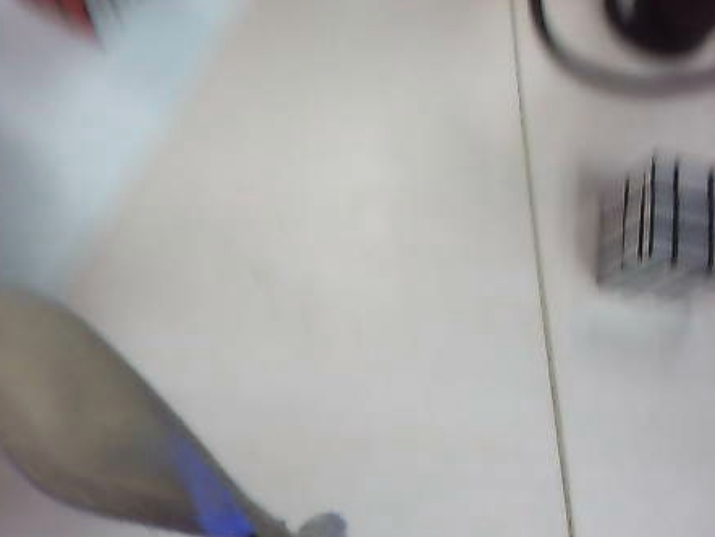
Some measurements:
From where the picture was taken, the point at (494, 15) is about 48cm away.
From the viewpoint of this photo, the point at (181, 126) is 42cm away.
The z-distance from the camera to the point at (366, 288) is 42cm.
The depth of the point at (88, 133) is 41cm.
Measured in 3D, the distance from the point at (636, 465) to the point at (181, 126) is 32cm.
